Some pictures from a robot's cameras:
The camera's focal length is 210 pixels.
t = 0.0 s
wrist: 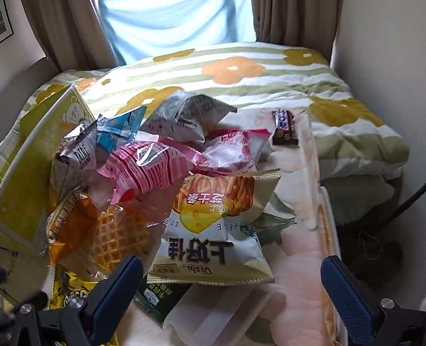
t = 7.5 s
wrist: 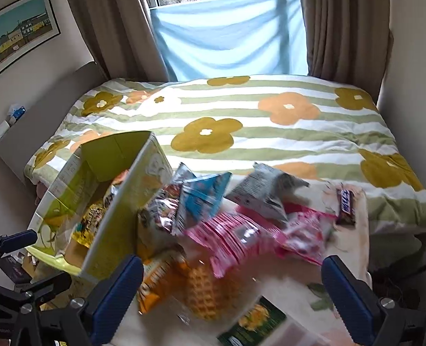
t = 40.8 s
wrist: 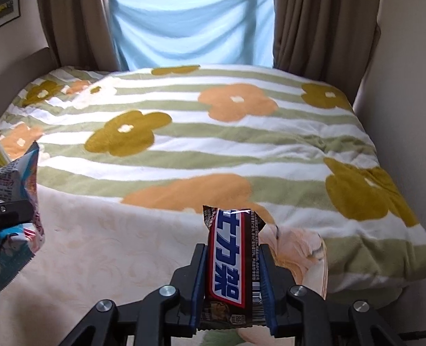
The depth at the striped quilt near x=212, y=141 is 0.590 meters.
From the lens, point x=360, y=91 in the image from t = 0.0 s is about 0.805 meters away.
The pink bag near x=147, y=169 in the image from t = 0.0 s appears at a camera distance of 0.235 meters.
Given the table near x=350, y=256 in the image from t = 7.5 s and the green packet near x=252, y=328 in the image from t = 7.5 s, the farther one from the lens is the table.
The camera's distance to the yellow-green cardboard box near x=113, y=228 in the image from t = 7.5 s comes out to 0.285 meters.
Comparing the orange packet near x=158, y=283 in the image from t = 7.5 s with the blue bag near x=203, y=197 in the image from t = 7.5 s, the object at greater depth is the blue bag.
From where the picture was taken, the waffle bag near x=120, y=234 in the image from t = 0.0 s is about 0.222 meters away.
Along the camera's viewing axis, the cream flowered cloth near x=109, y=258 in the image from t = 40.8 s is 0.184 meters out.
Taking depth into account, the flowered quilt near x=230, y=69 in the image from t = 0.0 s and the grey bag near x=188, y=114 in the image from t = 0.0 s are 0.717 meters apart.
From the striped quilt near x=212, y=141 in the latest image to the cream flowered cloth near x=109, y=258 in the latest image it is 0.453 meters.
